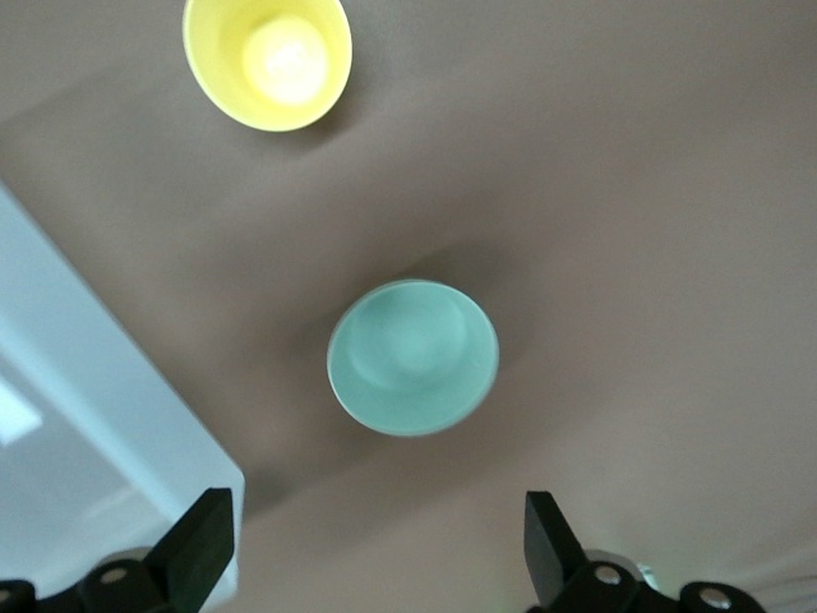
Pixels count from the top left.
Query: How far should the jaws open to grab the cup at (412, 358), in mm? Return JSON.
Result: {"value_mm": 114}
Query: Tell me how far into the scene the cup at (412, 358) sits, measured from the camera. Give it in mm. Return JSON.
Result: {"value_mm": 365}
